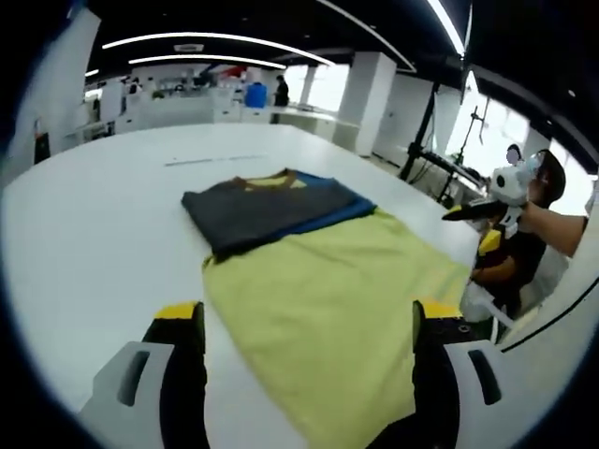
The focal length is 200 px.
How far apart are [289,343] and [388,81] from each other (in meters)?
4.811

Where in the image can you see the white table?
(84, 243)

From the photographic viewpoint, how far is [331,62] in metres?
4.282

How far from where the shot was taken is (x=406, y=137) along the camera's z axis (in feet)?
13.028

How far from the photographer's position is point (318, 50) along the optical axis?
386.3 cm

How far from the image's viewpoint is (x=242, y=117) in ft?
6.968

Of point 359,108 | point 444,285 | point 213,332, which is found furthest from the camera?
point 359,108

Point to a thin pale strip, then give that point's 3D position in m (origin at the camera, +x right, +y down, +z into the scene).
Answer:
[201, 160], at (-0.270, -0.155, 0.442)

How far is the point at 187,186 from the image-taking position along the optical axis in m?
0.330

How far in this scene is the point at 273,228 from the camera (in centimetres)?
26.9

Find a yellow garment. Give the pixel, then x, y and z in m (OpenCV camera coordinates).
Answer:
(327, 299), at (0.022, 0.085, 0.203)

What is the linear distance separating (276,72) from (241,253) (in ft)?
22.916

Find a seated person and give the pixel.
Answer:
(519,253)

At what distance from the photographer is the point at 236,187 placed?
1.146 feet

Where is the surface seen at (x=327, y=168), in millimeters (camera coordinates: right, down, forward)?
(59, -154, 571)

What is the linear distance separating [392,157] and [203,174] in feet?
15.887

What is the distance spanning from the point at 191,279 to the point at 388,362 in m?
0.223

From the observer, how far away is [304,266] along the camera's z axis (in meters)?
0.236

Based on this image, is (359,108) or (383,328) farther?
(359,108)

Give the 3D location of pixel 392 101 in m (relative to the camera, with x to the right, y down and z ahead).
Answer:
(2.107, -2.948, 3.929)

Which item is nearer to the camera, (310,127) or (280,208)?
(280,208)
